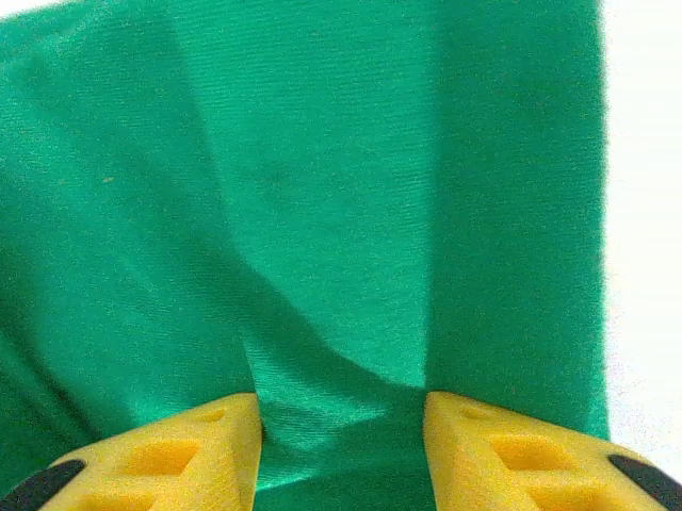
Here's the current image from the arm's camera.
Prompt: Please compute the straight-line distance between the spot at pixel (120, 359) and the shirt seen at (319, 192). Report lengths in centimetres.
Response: About 6.1 centimetres apart.

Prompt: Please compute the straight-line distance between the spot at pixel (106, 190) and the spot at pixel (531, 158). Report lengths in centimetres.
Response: About 8.4 centimetres apart.

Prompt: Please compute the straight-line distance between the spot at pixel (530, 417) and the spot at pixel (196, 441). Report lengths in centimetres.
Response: About 5.9 centimetres apart.

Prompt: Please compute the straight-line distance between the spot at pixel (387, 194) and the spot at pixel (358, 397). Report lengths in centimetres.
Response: About 4.7 centimetres apart.

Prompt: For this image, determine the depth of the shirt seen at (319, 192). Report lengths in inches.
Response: Depth: 3.2 inches.

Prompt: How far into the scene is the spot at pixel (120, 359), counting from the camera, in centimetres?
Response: It's roughly 9.7 centimetres from the lens.

